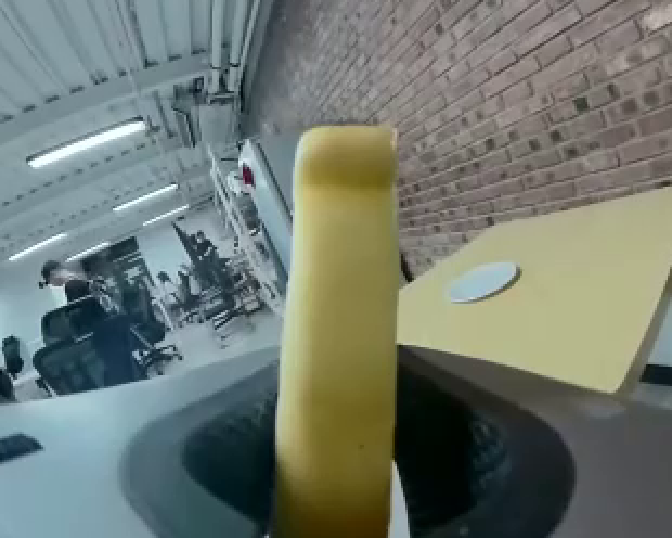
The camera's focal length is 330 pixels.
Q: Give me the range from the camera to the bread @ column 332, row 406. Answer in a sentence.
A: The camera is 76 mm from the bread @ column 332, row 406.
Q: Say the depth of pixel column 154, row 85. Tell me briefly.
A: Estimated at 2631 mm.
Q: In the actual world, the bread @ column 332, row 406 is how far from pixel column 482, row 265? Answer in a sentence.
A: That's roughly 723 mm.
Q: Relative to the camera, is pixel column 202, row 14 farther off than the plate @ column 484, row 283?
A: Yes.
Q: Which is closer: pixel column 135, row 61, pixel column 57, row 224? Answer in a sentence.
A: It looks like pixel column 135, row 61 is nearer.
